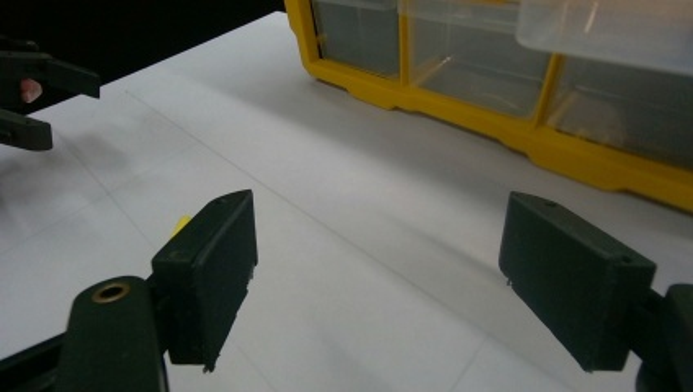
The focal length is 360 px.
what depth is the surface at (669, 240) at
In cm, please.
20.9 cm

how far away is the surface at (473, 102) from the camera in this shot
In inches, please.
11.3 in

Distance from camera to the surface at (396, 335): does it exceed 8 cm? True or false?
True

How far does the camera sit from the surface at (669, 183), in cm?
21.0 cm

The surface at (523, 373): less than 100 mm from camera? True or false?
False

